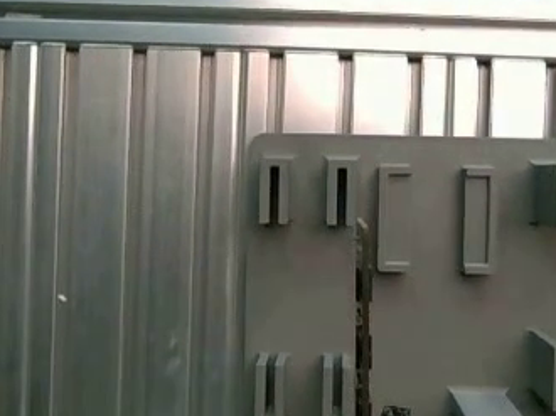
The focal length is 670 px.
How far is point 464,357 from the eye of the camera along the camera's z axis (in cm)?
37.4

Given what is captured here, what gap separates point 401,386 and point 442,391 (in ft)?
0.076

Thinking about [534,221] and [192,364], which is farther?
[192,364]

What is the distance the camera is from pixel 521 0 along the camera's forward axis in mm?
366

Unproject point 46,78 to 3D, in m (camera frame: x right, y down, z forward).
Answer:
(-0.132, -0.075, 0.387)

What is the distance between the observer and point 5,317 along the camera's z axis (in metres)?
0.397

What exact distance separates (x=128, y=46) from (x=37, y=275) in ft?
0.464

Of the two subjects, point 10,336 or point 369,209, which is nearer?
point 369,209

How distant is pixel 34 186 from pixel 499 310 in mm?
273

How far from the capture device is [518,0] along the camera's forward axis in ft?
1.201

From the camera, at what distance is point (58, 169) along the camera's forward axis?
0.389 meters

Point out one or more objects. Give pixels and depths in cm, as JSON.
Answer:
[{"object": "grey holder plate", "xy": [422, 314], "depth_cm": 37.4}]

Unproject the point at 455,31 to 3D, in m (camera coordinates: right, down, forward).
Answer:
(0.101, -0.101, 0.371)

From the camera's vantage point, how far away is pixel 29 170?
391 mm

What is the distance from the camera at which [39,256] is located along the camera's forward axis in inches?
15.48

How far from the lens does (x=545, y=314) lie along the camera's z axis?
1.211 feet

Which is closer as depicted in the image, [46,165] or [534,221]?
[534,221]

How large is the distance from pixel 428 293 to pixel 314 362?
0.075m
